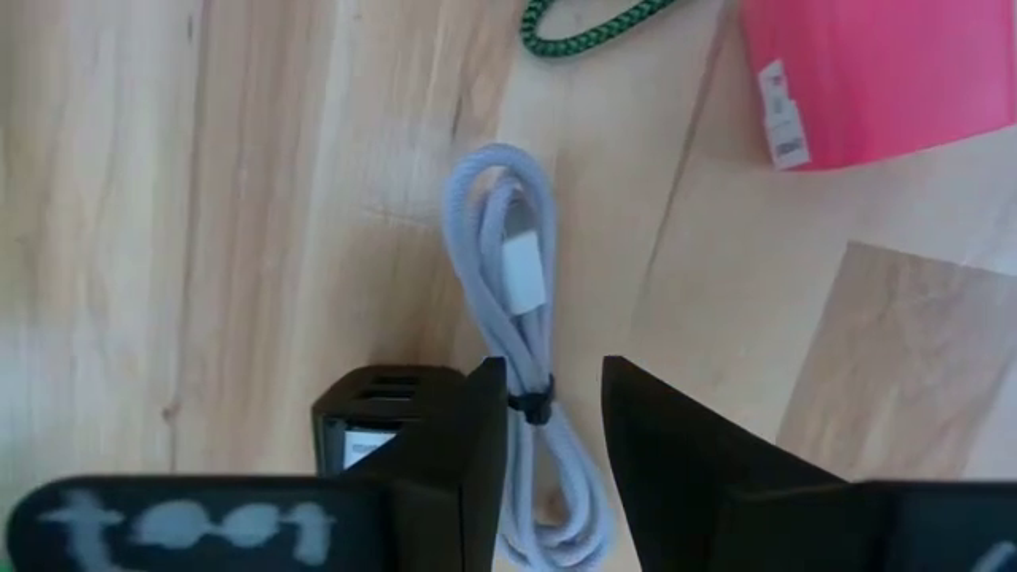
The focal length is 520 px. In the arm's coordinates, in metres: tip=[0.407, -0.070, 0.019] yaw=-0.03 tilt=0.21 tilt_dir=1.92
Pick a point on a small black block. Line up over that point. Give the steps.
Small black block: at (369, 432)
Going straight down, the gripper lands at: (559, 359)
Offset right in the picture ≈ -0.042 m
Offset up in the picture ≈ -0.011 m
Picture right, in the arm's axes = (cos(yaw), sin(yaw)) = (cos(-0.03), sin(-0.03)) = (1.000, -0.030)
Picture up, in the arm's axes = (-sin(yaw), cos(yaw)) = (0.030, 1.000)
Move = offset right × picture right + offset up × picture up = -0.042 × (1.000, -0.030) + (-0.011) × (0.030, 1.000) = (-0.042, -0.010) m
Target = tip + move = (0.407, -0.070) + (-0.042, -0.010) = (0.365, -0.080) m
Length of the move = √((-0.042)² + (-0.010)²) = 0.043 m
Lined up before the move (within 0.02 m)? 0.043 ≥ 0.02, so no
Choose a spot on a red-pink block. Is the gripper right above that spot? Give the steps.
Red-pink block: at (890, 72)
Going straight down, the gripper lands at: (559, 359)
Offset right in the picture ≈ 0.053 m
Offset up in the picture ≈ 0.059 m
Picture right, in the arm's axes = (cos(yaw), sin(yaw)) = (cos(-0.03), sin(-0.03)) = (1.000, -0.030)
Picture up, in the arm's axes = (-sin(yaw), cos(yaw)) = (0.030, 1.000)
Move = offset right × picture right + offset up × picture up = 0.053 × (1.000, -0.030) + 0.059 × (0.030, 1.000) = (0.055, 0.057) m
Target = tip + move = (0.407, -0.070) + (0.055, 0.057) = (0.462, -0.013) m
Length of the move = √(0.055² + 0.057²) = 0.079 m
Lined up (within 0.02 m)? 0.079 ≥ 0.02, so no
